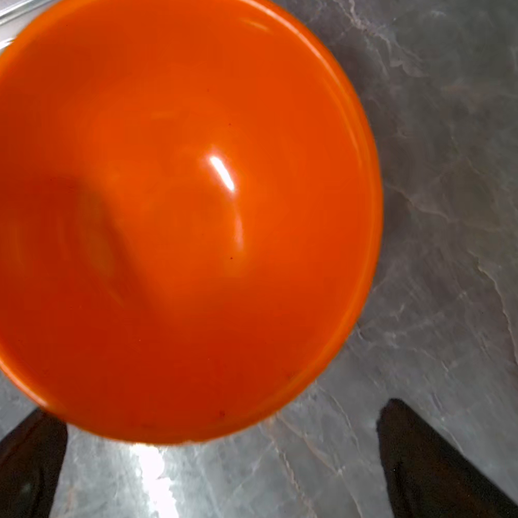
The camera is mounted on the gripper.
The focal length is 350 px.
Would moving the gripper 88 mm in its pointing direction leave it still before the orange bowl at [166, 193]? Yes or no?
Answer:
no
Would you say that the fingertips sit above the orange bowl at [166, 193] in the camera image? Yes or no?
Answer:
no
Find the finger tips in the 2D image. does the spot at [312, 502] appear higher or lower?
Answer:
lower
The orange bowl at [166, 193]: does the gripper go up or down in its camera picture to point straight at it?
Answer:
up
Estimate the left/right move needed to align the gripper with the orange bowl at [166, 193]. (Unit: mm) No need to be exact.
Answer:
left: 20 mm
